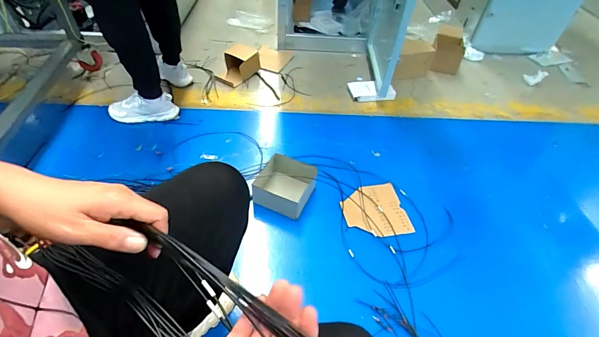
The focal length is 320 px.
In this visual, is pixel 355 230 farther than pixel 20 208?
Yes

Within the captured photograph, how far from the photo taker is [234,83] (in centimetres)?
137.4

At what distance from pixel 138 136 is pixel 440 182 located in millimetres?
1090

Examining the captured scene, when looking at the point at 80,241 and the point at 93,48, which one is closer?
the point at 80,241

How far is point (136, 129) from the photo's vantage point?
1.18 m

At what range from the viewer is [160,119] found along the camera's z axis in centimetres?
118.9

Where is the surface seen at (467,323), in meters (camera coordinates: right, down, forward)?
(0.412, 0.380, 0.789)

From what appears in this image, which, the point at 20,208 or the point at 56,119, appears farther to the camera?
the point at 56,119

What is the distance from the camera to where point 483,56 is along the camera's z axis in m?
1.65

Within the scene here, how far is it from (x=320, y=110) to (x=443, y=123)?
0.51 m

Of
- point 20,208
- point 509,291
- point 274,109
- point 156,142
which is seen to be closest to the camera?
point 20,208

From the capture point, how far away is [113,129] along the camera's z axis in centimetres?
119.4

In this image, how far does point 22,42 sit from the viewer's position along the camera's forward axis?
4.039ft

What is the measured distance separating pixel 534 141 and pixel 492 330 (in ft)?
2.78

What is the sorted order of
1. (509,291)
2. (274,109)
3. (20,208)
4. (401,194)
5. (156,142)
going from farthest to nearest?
(274,109)
(156,142)
(401,194)
(509,291)
(20,208)

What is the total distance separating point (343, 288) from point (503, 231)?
61.5cm

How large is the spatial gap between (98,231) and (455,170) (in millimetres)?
1146

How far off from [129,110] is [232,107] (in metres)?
0.37

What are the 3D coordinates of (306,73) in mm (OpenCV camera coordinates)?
(32, -453, 1524)

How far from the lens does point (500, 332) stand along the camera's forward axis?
77.2cm

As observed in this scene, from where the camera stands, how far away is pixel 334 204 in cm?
99.5

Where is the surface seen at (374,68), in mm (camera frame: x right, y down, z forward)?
(372, -493, 1587)

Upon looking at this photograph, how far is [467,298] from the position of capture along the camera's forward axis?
82.7 centimetres
